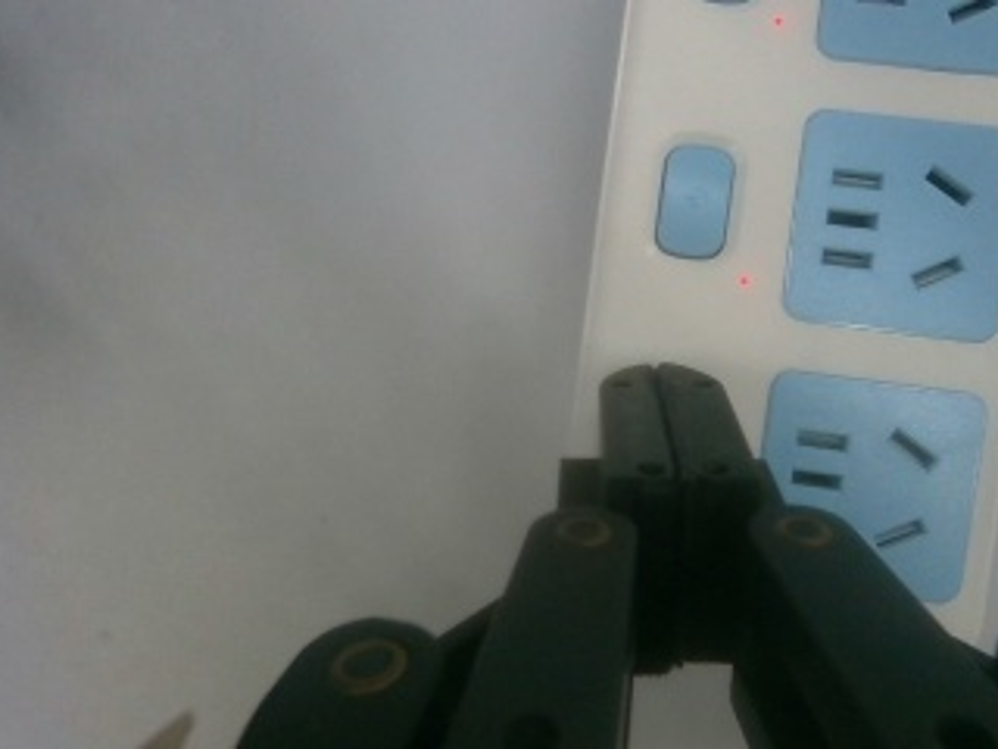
(1) Tell me how long the blue switch is, end to end. Answer in centimeters. Reply in plain English.
Solution: Along its longest axis, the blue switch measures 1.9 centimetres.
(2) What's the minimum gripper opening that fits around the blue switch? Answer in centimeters. Reply in plain English.
Solution: The width across the blue switch works out to 1.1 centimetres.
(3) What's the camera's distance to the blue switch? Answer in centimeters. Reply in plain English.
Solution: Measured from the camera, the blue switch is 11.2 centimetres away.
(4) Camera distance of the small red light? Answer in centimeters. Reply in plain English.
Solution: Along the camera's viewing axis, the small red light is 11.1 centimetres out.
